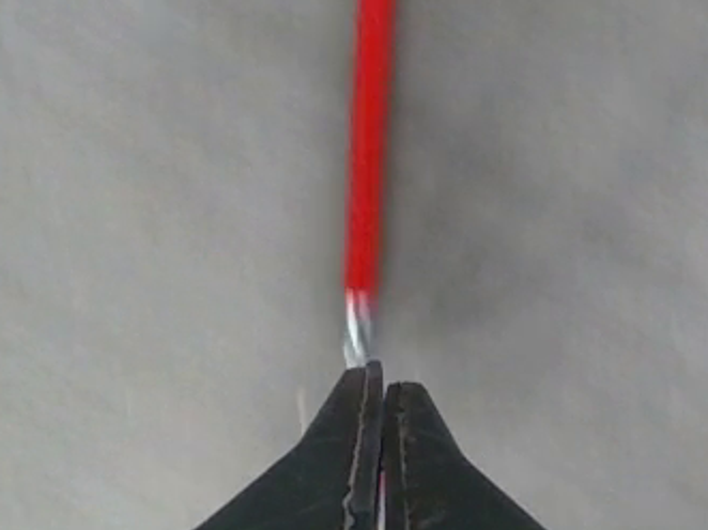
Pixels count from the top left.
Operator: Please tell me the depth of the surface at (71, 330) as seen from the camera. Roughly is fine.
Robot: 0.17 metres
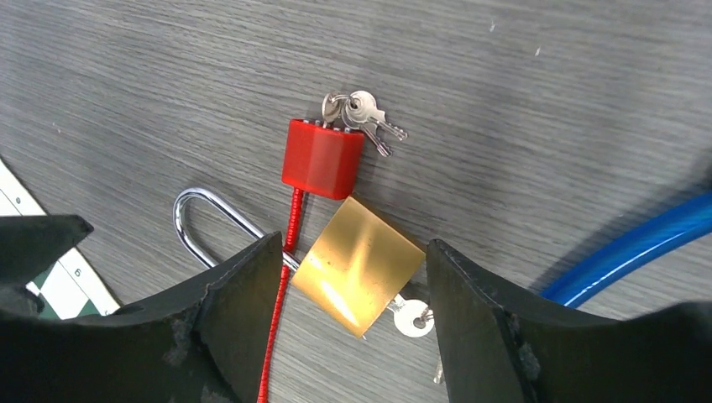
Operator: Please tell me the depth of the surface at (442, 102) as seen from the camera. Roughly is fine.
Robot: 0.16 metres
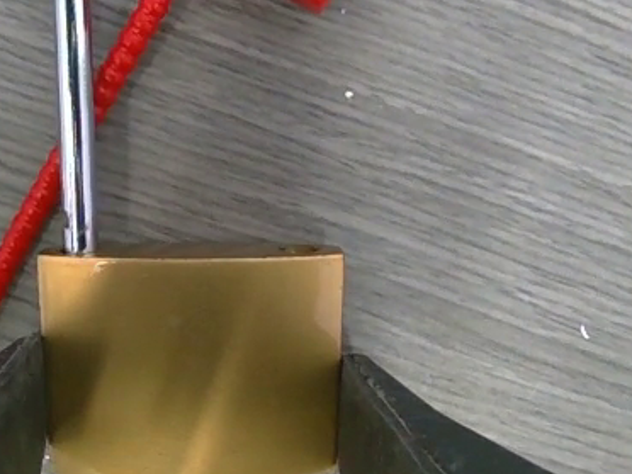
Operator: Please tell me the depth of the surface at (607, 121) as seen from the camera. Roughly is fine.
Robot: 0.16 metres
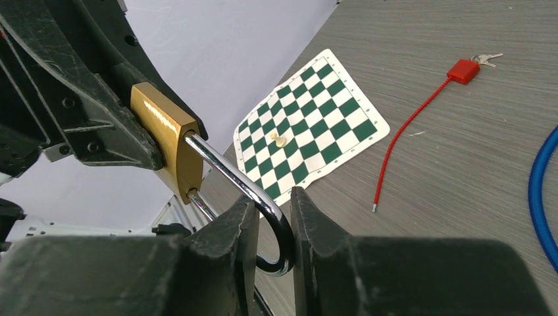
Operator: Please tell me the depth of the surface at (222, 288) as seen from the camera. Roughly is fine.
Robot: 0.05 metres
